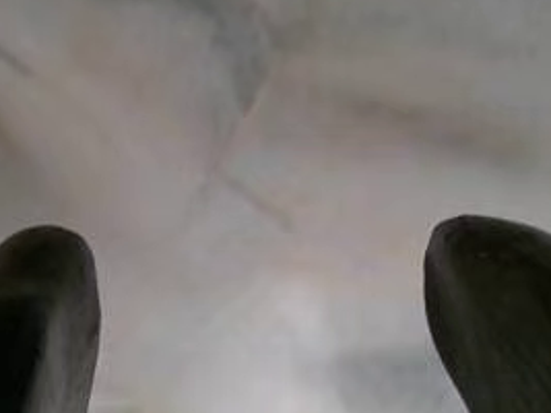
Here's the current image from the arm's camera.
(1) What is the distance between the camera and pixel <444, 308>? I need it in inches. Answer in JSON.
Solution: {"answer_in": 4.0}
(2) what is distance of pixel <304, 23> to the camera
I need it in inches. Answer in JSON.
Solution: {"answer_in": 28.5}
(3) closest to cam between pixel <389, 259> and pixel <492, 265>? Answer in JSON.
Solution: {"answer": "pixel <492, 265>"}
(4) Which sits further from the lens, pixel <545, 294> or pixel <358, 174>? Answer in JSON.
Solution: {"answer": "pixel <358, 174>"}
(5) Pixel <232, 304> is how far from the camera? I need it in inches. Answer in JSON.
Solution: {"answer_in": 26.5}
